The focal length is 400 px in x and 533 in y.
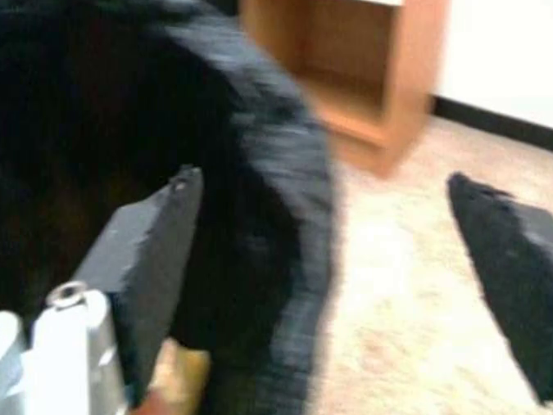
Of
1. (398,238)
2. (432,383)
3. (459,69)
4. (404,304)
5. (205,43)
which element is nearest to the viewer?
(205,43)

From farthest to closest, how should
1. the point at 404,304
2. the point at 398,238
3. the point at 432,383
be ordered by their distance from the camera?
the point at 398,238 > the point at 404,304 > the point at 432,383

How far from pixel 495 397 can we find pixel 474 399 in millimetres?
28

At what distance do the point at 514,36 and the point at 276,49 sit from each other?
24.34 inches

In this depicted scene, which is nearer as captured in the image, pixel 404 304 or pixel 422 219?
pixel 404 304

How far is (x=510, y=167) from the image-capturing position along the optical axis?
942 mm

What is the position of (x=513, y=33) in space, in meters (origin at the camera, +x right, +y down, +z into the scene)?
(0.612, -0.339, 0.992)

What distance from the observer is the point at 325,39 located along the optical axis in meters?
1.195

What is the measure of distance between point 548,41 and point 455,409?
0.823 meters

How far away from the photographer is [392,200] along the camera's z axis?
32.55 inches

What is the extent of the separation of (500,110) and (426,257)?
0.573 metres

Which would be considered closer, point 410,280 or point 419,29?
point 410,280

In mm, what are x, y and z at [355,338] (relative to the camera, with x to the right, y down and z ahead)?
(112, 138, 559)

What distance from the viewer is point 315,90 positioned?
1.071 meters

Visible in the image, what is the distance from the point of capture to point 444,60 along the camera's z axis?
110.3 centimetres

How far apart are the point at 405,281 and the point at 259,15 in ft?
1.993

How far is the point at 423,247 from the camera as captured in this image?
0.710 meters

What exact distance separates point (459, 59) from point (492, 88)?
0.109 metres

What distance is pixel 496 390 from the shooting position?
1.635 ft

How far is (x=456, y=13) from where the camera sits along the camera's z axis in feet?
3.463

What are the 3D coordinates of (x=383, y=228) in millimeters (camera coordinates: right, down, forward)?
(204, 30, 749)

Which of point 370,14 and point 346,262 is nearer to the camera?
point 346,262

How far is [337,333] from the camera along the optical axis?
22.17 inches
